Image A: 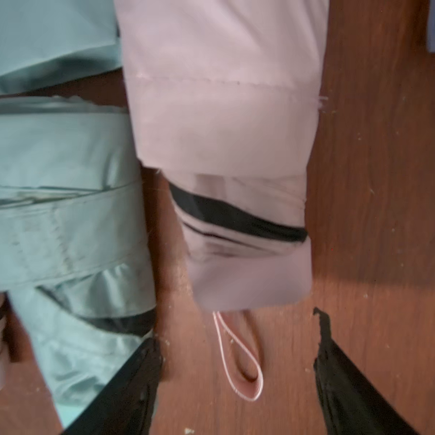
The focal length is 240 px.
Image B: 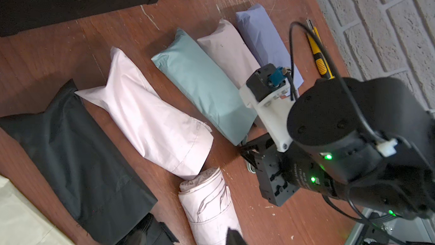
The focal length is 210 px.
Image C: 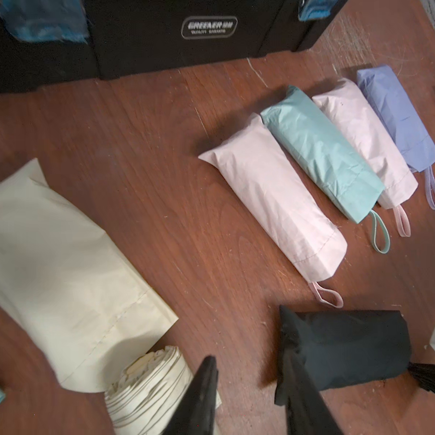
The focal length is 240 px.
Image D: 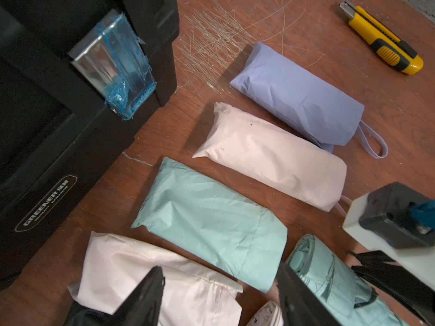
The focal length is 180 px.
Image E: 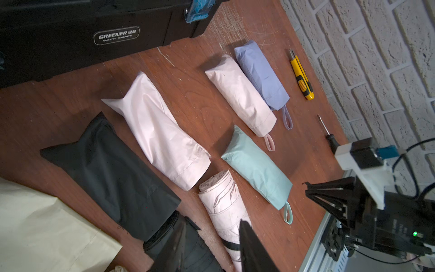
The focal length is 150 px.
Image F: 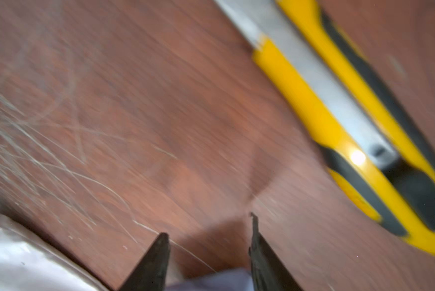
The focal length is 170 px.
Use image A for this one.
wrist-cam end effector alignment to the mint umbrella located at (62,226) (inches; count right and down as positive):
[-3, -2]
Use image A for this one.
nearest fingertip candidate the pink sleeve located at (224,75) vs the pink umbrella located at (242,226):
pink umbrella
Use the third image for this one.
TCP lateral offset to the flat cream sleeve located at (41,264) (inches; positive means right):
-6
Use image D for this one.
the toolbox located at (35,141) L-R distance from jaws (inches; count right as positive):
-5
